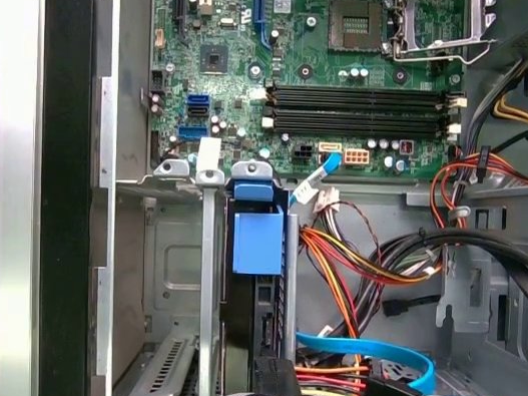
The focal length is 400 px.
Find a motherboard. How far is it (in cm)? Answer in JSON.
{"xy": [276, 66], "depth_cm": 31.2}
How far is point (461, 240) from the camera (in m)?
0.262
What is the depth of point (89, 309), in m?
0.157
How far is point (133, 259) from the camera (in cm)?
29.0
